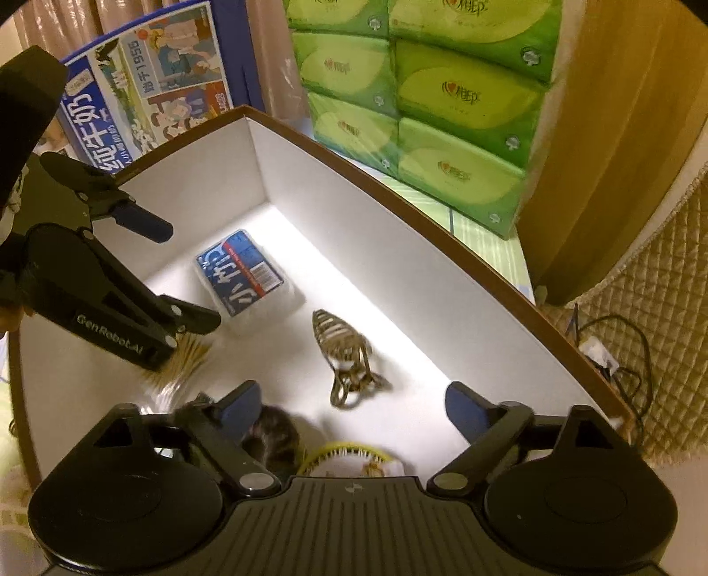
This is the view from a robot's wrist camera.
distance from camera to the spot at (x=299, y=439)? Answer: Looks like 184 millimeters.
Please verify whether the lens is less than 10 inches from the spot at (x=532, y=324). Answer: yes
